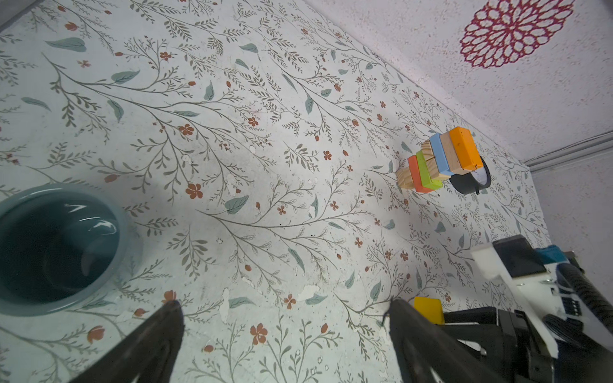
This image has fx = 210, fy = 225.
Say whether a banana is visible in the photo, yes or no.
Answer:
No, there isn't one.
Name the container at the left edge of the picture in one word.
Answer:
Bowl
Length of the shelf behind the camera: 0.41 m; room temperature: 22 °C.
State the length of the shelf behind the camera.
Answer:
0.41 m
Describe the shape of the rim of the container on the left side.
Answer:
The rim is round.
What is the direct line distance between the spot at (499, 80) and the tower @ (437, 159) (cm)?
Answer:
43.0 cm
